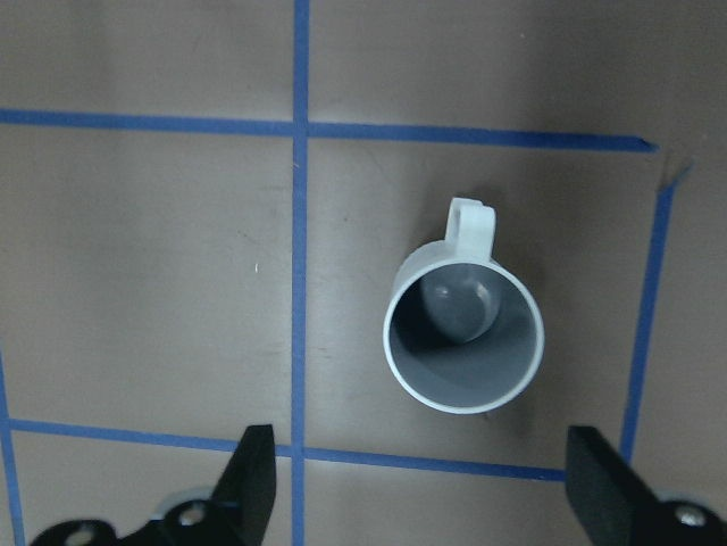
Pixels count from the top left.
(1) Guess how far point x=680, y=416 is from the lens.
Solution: 37.5cm.
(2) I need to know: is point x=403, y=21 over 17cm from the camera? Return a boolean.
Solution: True
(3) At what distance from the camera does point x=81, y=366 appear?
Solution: 40.5cm.
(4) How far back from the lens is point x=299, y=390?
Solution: 39.5cm.
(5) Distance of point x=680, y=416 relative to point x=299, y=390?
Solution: 27.6cm.
